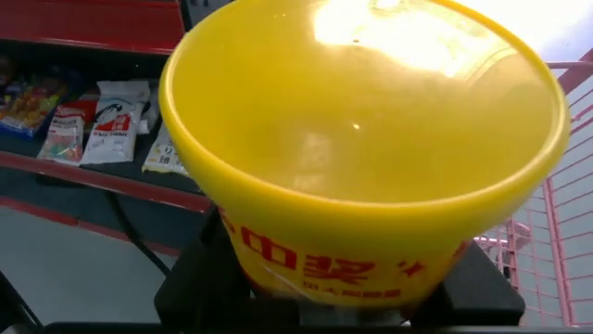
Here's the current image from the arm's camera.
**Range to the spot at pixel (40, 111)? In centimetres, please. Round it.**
Its depth is about 79 centimetres.

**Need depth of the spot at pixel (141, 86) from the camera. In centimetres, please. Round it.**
Depth: 75 centimetres.

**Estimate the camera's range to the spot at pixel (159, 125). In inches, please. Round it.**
The camera is 29 inches from the spot at pixel (159, 125).

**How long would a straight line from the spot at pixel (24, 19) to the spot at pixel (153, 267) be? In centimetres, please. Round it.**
It's about 94 centimetres.

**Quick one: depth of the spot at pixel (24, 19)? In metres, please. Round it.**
0.29 metres, roughly.

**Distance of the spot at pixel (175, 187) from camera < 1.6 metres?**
yes

